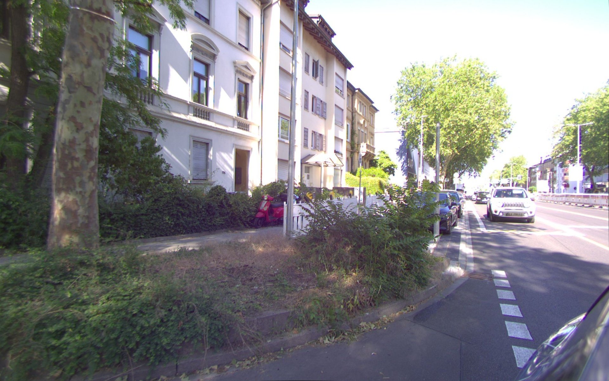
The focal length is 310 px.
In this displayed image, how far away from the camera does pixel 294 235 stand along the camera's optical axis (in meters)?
8.68

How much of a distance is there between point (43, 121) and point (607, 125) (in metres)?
59.4

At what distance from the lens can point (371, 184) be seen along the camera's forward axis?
2899cm

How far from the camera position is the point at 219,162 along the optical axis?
16162mm

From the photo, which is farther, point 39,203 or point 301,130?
point 301,130

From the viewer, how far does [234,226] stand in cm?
1056

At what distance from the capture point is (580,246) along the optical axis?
832 centimetres

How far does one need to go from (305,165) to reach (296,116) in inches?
642

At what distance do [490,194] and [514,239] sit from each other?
7.59 meters

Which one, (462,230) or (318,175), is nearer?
(462,230)

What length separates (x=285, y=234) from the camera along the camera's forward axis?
315 inches

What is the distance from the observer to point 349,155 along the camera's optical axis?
34301 millimetres

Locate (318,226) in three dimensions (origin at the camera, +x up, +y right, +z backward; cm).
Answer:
(-66, 32, -545)

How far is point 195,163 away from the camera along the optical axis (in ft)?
49.0

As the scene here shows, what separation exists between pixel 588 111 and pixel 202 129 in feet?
190

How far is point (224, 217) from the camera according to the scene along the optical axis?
10.0m

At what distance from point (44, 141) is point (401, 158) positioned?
58522mm

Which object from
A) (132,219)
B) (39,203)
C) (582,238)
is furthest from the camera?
(582,238)

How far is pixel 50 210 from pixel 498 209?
17.0m

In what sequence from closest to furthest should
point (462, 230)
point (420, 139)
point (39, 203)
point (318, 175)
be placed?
1. point (39, 203)
2. point (462, 230)
3. point (318, 175)
4. point (420, 139)

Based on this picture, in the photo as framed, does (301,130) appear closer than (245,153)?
No

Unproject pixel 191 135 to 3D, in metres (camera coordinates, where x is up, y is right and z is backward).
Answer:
(2.29, -5.01, -14.54)

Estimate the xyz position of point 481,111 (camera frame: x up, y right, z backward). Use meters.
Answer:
(9.84, 24.49, -42.72)
